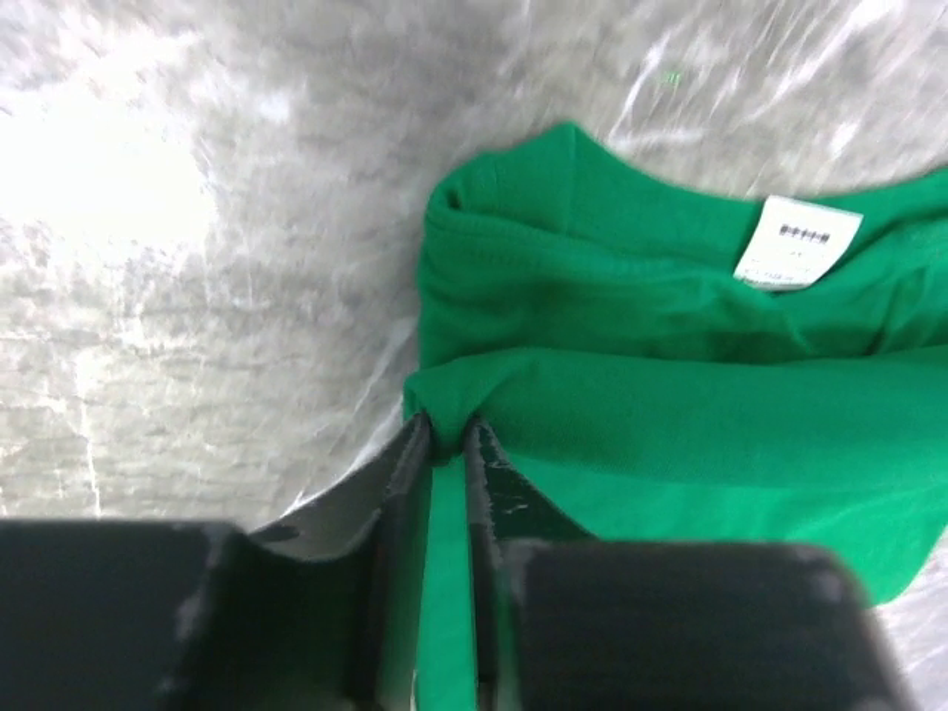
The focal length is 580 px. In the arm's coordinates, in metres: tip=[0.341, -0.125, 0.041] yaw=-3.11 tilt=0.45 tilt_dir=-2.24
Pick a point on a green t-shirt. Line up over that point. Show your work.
Green t-shirt: at (676, 400)
Spot straight below the gripper: (447, 423)
Gap right in the image ≈ 0.064 m
Gap up in the image ≈ 0.000 m
Image right, in the arm's axes = (cos(yaw), sin(yaw)) = (cos(-3.11), sin(-3.11)) = (-1.000, -0.032)
Image up, in the arm's axes = (-sin(yaw), cos(yaw)) = (0.032, -1.000)
Move = gap right * image right + gap up * image up = 0.064 * (-1.000, -0.032) + 0.000 * (0.032, -1.000) = (-0.064, -0.002) m
Target = tip + move = (0.341, -0.125) + (-0.064, -0.002) = (0.277, -0.127) m
Distance to move = sqrt((-0.064)^2 + (-0.002)^2) = 0.064 m
Lined up before moving (within 0.02 m)? 0.064 >= 0.02, so no
